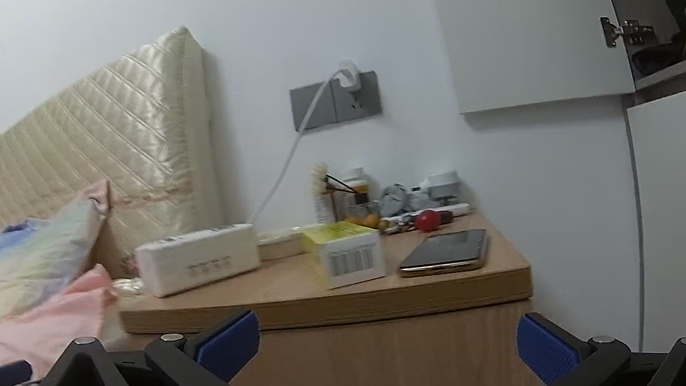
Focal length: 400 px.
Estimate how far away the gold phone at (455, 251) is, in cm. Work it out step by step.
Actual size ≈ 7.0 cm
Opposite edges: (405, 258), (487, 247)
Size in the image = √((487 − 405)² + (258 − 247)²) = 83 px
Depth = focal length × actual size / size in the image = 400 × 7.0 / 83 = 33.7 cm
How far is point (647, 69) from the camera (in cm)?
56.1
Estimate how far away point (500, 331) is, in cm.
28.9
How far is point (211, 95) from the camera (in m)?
0.764
